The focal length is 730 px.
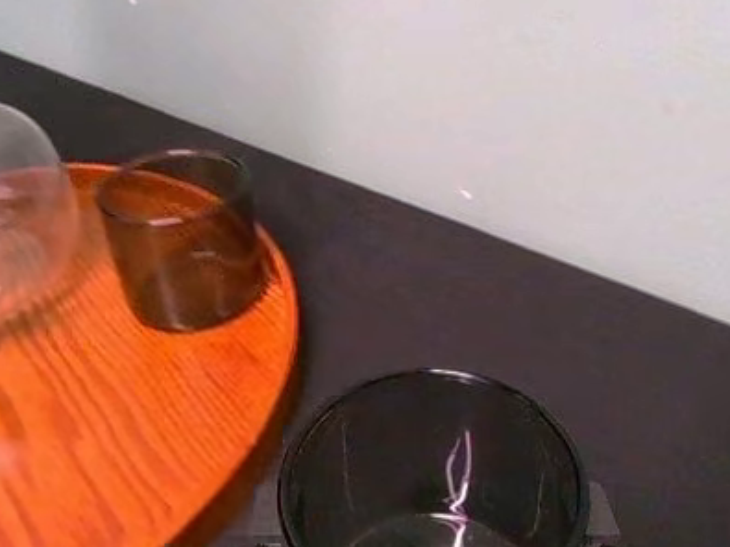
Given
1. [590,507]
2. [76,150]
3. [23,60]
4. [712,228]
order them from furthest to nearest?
[23,60], [76,150], [712,228], [590,507]

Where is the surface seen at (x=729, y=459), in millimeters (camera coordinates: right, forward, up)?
(138, 266, -70)

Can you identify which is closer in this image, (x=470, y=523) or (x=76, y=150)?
(x=470, y=523)

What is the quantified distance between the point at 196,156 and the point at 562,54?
178 millimetres

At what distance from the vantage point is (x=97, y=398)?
1.001ft

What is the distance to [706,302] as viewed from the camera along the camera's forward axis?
0.34 m

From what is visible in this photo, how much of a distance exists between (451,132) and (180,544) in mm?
259

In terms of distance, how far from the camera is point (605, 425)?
28.3 centimetres

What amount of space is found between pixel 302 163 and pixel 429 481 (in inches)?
13.08

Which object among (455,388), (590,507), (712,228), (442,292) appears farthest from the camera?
(442,292)

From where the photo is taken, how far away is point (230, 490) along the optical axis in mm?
253

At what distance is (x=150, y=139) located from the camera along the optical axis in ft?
1.76

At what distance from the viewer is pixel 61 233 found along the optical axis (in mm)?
359

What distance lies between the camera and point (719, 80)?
11.65 inches

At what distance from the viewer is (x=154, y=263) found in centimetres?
31.8

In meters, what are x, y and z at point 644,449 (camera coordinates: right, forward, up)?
(0.107, 0.271, -0.068)

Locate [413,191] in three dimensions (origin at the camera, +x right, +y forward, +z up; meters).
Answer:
(0.030, 0.442, 0.050)

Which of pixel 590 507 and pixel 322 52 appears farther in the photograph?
pixel 322 52

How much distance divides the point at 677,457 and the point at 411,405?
135 millimetres

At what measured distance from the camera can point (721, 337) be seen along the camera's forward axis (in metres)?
0.32

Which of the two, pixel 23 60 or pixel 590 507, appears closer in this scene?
pixel 590 507

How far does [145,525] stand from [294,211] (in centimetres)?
22.5

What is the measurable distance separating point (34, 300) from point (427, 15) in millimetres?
239
